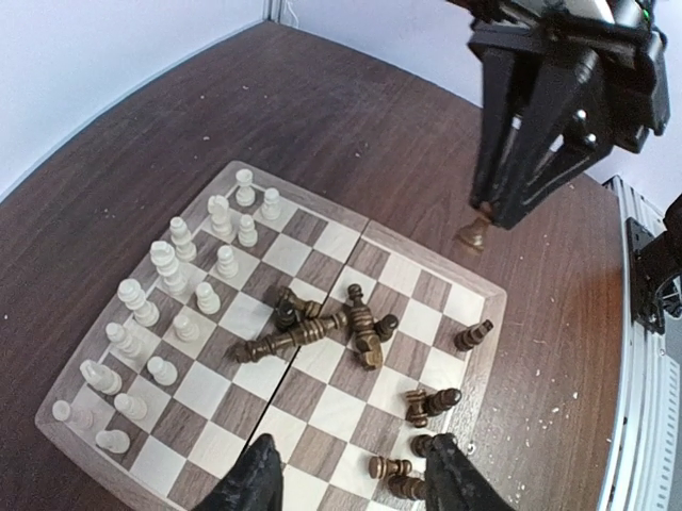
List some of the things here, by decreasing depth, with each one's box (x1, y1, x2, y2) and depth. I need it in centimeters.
1. white chess piece: [236, 168, 256, 208], 29.1 cm
2. white chess piece: [260, 187, 281, 221], 28.7 cm
3. white chess piece: [239, 215, 258, 248], 26.9 cm
4. white chess piece: [216, 245, 239, 279], 25.1 cm
5. white chess piece: [208, 196, 233, 236], 25.0 cm
6. white chess piece: [195, 282, 221, 315], 23.6 cm
7. white chess piece: [169, 217, 197, 262], 23.5 cm
8. white chess piece: [173, 314, 199, 343], 21.5 cm
9. white chess piece: [150, 241, 188, 295], 20.8 cm
10. wooden chess board: [36, 162, 506, 511], 20.0 cm
11. white chess piece: [147, 357, 178, 385], 19.9 cm
12. white chess piece: [117, 279, 159, 327], 19.1 cm
13. white chess piece: [114, 393, 148, 421], 18.7 cm
14. white chess piece: [105, 323, 144, 359], 18.4 cm
15. white chess piece: [80, 360, 123, 395], 17.6 cm
16. white chess piece: [95, 430, 130, 454], 16.7 cm
17. white chess piece: [52, 400, 94, 430], 15.8 cm

